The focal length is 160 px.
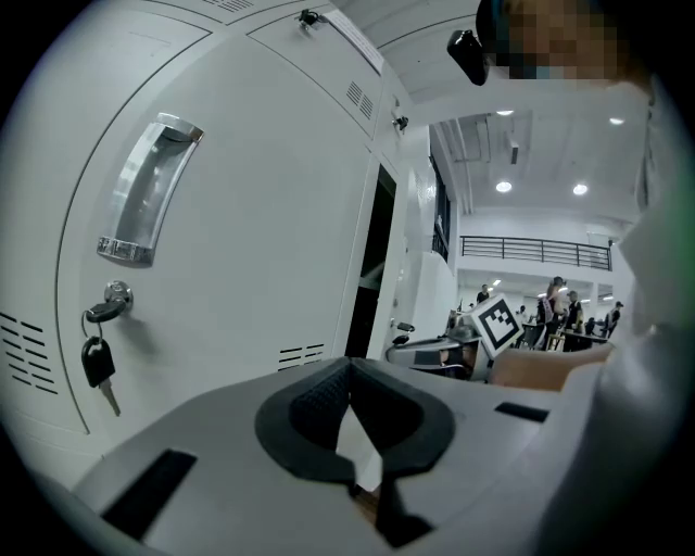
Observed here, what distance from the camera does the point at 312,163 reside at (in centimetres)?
13.7

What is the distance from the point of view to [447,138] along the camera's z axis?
2875 mm

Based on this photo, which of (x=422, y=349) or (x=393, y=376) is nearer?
(x=393, y=376)

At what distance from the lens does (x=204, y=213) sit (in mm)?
83

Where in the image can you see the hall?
(559,304)

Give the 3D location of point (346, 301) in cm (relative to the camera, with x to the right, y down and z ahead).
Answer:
(0.0, 3.1, 21.0)

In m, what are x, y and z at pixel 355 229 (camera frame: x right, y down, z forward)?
(0.011, -0.060, 0.202)

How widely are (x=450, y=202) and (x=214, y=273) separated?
617.9 cm

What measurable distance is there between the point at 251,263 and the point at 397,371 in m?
0.124

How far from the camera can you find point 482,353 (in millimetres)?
163

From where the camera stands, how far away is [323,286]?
17.5cm

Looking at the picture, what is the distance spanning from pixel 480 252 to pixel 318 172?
660.1 cm

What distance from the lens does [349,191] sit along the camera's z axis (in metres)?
0.182

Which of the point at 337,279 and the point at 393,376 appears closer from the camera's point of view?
the point at 393,376

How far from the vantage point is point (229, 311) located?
10.6cm

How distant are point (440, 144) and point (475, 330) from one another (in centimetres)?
460.9

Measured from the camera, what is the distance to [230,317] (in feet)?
0.350

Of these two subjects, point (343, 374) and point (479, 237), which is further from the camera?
point (479, 237)
